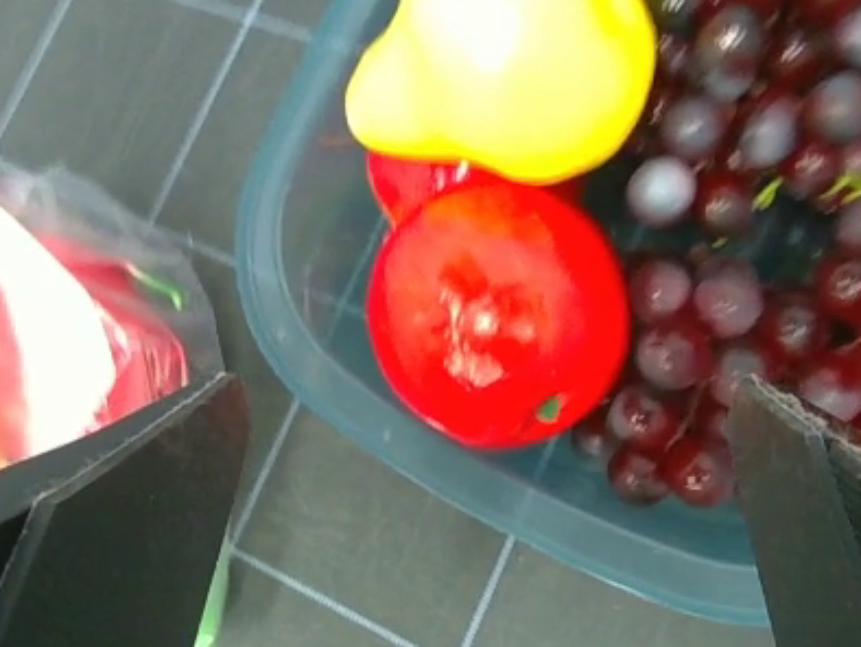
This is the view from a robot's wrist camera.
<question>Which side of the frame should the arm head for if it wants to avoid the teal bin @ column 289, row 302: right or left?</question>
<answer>right</answer>
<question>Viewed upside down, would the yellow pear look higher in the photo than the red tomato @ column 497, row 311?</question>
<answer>no</answer>
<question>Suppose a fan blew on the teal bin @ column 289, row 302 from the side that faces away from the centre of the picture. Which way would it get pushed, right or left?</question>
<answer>right</answer>
